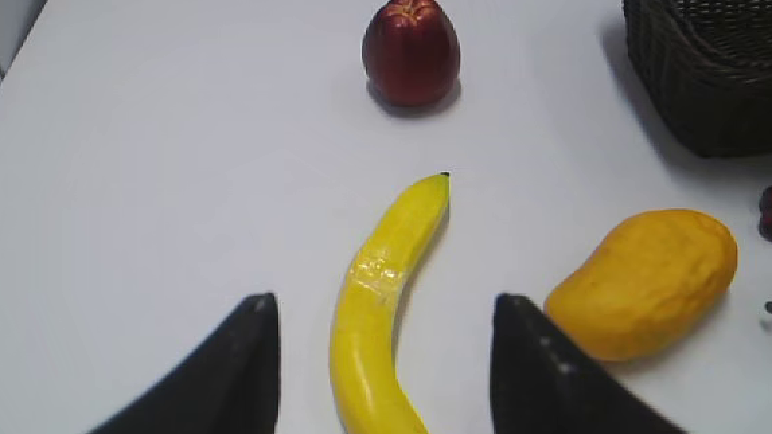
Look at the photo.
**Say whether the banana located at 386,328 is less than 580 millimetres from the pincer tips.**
yep

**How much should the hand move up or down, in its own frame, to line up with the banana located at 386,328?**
down by 133 millimetres

